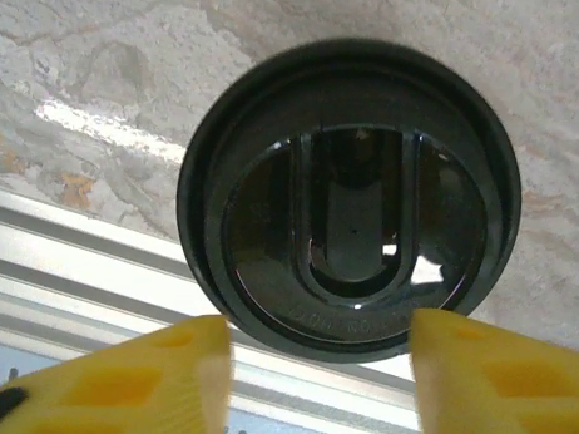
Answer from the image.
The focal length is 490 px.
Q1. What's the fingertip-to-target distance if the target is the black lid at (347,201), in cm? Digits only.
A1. 3.1

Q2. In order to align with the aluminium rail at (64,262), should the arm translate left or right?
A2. left

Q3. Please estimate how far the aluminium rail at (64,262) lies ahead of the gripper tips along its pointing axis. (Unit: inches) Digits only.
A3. 5.3

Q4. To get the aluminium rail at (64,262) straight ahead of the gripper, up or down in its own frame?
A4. down

